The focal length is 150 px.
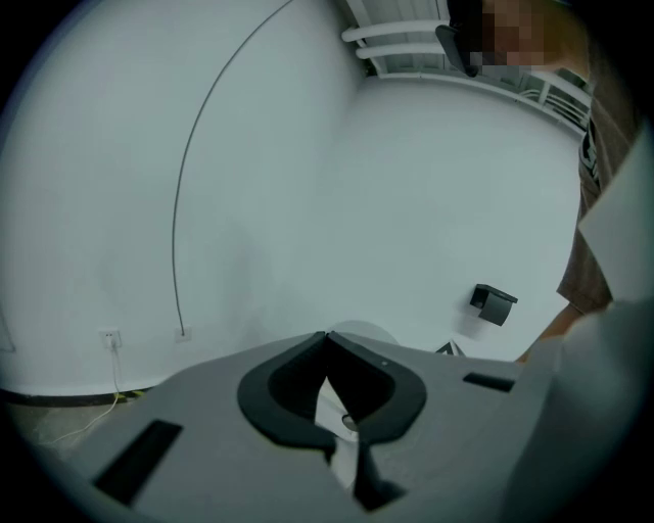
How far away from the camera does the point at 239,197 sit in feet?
1.988

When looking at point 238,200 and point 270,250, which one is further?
point 270,250

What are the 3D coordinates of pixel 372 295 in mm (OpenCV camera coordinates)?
(229, 182, 752)

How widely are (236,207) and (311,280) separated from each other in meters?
0.566

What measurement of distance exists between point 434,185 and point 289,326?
1.196m

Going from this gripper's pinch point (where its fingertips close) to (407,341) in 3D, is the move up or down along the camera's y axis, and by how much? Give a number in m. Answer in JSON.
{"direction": "down", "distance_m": 0.340}

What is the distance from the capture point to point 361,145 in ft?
2.920

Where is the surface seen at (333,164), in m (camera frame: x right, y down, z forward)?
(0.044, -0.657, 0.967)

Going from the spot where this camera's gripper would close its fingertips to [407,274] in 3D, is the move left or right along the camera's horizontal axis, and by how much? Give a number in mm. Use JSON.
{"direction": "right", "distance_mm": 376}

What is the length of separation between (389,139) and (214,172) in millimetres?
1004

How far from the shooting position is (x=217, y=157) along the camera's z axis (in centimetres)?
45.8

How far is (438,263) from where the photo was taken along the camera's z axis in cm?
62.8

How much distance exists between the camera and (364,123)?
90.2 cm

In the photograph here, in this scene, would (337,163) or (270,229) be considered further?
(337,163)

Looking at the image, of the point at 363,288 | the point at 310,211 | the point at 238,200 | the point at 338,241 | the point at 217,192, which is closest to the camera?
the point at 217,192

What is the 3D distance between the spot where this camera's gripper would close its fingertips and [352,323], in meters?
0.424

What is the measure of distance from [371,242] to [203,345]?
1.052m

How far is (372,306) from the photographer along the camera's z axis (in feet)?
2.438

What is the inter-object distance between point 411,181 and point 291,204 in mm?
698

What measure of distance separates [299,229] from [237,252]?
0.447 meters

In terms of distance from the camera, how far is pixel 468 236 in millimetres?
572

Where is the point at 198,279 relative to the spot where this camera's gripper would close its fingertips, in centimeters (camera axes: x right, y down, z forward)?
(-56.1, 3.1, 43.9)

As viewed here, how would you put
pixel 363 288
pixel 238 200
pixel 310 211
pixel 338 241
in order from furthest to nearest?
pixel 310 211 > pixel 338 241 > pixel 363 288 > pixel 238 200

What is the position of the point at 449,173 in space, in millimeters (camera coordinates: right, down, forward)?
(650, -464, 631)

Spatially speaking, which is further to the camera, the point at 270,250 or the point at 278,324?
the point at 278,324

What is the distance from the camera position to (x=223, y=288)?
0.667 metres

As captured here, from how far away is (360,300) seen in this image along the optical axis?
77.7 cm
